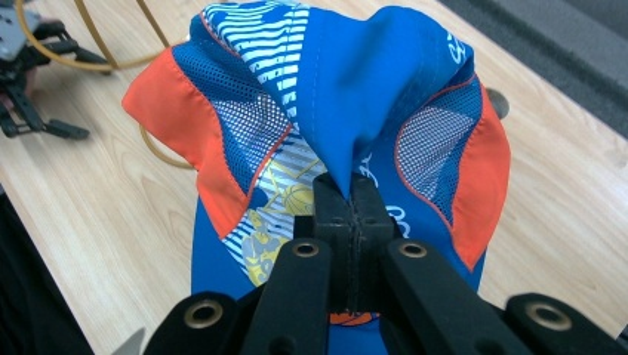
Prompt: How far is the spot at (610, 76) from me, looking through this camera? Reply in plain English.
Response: The distance from the camera to the spot at (610, 76) is 46.1 inches.

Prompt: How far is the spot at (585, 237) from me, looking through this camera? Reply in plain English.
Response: The distance from the camera to the spot at (585, 237) is 13.6 inches.

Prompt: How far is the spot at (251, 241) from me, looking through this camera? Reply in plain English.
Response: The distance from the camera to the spot at (251, 241) is 5.6 inches.

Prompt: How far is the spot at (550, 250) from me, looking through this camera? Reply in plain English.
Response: The distance from the camera to the spot at (550, 250) is 13.4 inches.

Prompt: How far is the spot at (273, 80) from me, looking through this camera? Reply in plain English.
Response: The distance from the camera to the spot at (273, 80) is 4.1 inches.

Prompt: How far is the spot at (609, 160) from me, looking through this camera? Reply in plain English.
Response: The distance from the camera to the spot at (609, 160) is 14.9 inches.

